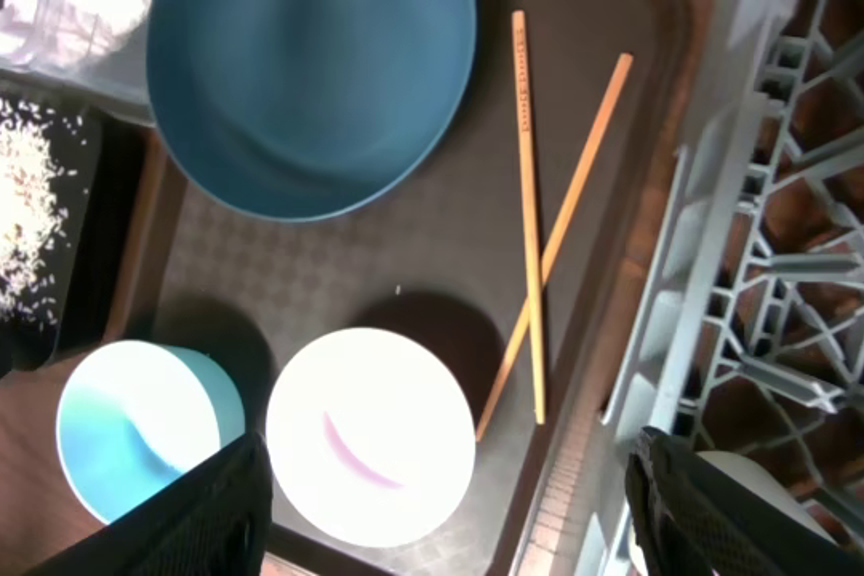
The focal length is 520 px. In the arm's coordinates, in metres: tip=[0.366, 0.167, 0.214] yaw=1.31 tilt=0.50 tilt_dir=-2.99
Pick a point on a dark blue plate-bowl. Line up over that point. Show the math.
Dark blue plate-bowl: pixel (306, 88)
Going straight down, the gripper lands at: (522, 353)
Error right in the picture ≈ -0.139 m
Error up in the picture ≈ 0.168 m
Picture right, in the arm's axes = (cos(yaw), sin(yaw)) = (cos(1.31), sin(1.31)) = (0.258, 0.966)
Picture up, in the arm's axes = (-sin(yaw), cos(yaw)) = (-0.966, 0.258)
Move = error right × picture right + error up × picture up = -0.139 × (0.258, 0.966) + 0.168 × (-0.966, 0.258) = (-0.198, -0.091) m
Goal = tip + move = (0.366, 0.167) + (-0.198, -0.091) = (0.168, 0.076) m
Length of the move = √((-0.198)² + (-0.091)²) = 0.218 m
Already lined up (within 0.02 m)? 0.218 ≥ 0.02, so no
